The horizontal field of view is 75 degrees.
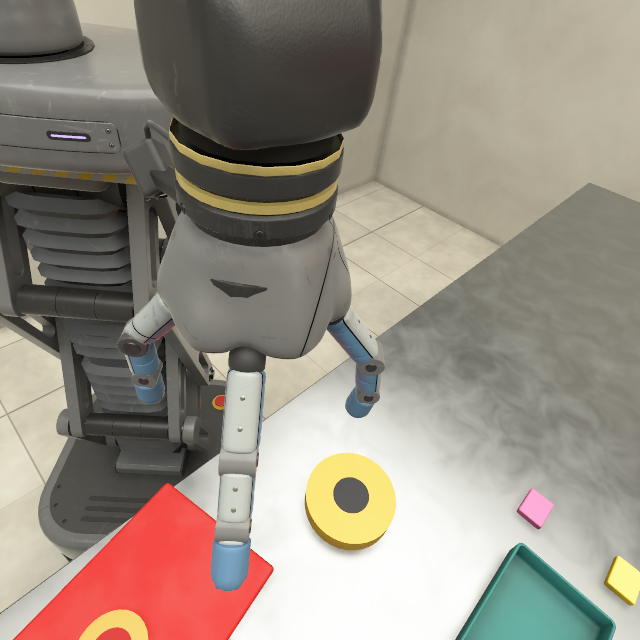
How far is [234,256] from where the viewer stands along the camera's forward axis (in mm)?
145

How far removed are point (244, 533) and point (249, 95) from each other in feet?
0.517

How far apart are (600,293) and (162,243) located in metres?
0.824

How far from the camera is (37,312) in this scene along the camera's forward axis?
22.84 inches

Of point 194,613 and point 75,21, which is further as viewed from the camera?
point 75,21

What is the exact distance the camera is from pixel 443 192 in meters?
2.446

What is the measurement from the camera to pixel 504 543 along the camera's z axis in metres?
0.457

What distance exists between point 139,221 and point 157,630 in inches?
17.41

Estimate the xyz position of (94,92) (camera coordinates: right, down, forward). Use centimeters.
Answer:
(-19.3, -19.4, 35.5)

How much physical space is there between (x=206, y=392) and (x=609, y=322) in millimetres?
952

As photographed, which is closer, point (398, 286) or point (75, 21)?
point (75, 21)

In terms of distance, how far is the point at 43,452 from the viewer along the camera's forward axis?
1234mm

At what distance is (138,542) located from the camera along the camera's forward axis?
41.3 centimetres

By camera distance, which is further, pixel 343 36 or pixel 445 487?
pixel 445 487

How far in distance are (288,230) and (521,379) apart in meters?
0.598

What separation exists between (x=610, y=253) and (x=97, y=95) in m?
1.018

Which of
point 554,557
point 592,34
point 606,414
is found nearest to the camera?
point 554,557

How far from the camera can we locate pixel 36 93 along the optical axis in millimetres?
350

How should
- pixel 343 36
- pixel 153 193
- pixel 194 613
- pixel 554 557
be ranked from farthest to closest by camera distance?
pixel 554 557
pixel 194 613
pixel 153 193
pixel 343 36

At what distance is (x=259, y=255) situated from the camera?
0.476 ft

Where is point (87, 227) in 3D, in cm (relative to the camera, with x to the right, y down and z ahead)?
(-29.7, -11.8, 53.2)

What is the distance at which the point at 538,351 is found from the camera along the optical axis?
68.0 centimetres

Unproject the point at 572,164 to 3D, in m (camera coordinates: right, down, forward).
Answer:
(1.163, -0.716, 1.916)
